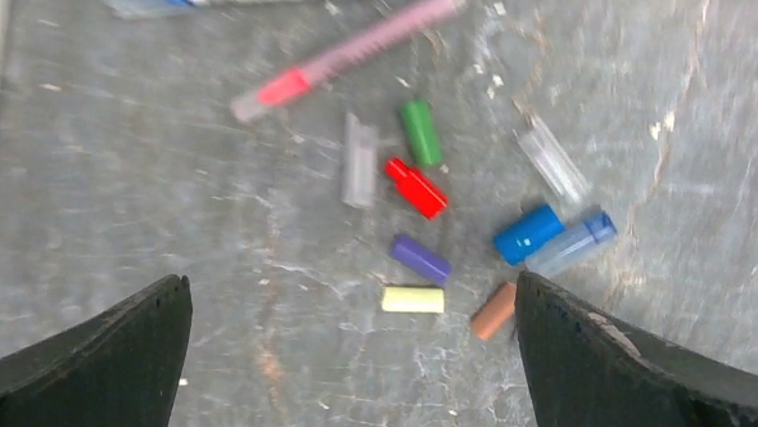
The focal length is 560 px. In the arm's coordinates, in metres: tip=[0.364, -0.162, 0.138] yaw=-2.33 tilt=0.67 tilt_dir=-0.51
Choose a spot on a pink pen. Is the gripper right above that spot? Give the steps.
Pink pen: pixel (344, 57)
Spot straight below the gripper: (401, 194)
Error right in the picture: about -0.027 m
Error up in the picture: about 0.063 m
Picture right, in the arm's axes = (cos(yaw), sin(yaw)) = (cos(-2.33), sin(-2.33)) = (-0.688, -0.725)
Picture up, in the arm's axes = (-sin(yaw), cos(yaw)) = (0.725, -0.688)
Move = error right * picture right + error up * picture up = -0.027 * (-0.688, -0.725) + 0.063 * (0.725, -0.688) = (0.064, -0.024) m
Target = tip + move = (0.364, -0.162) + (0.064, -0.024) = (0.428, -0.186) m
Distance to move = sqrt(0.064^2 + (-0.024)^2) = 0.068 m
Lined up (within 0.02 m)? 0.068 >= 0.02, so no
